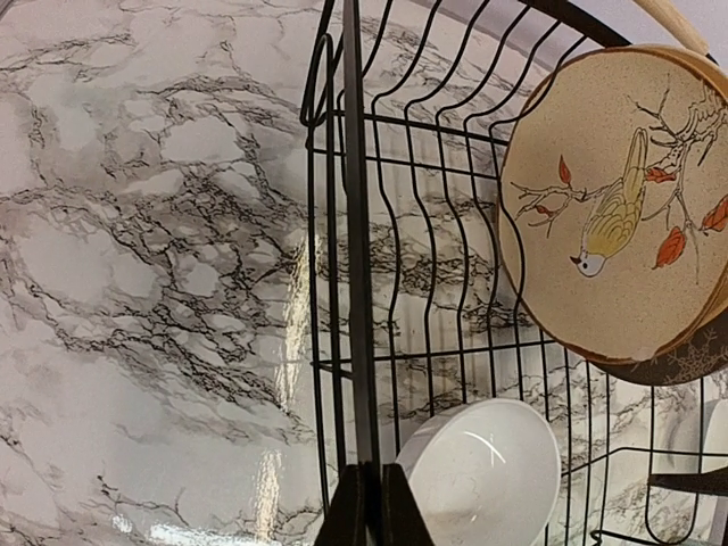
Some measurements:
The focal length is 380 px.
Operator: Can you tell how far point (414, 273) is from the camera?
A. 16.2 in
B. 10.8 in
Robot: B. 10.8 in
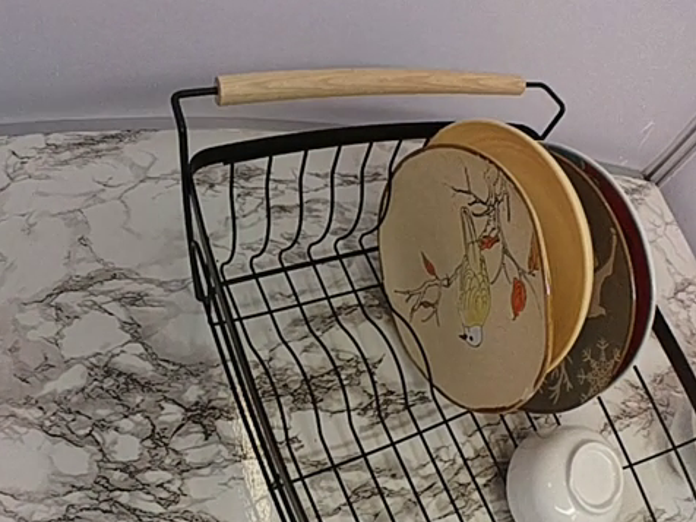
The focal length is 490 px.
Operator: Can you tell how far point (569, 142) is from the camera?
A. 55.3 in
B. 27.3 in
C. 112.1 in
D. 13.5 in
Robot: B. 27.3 in
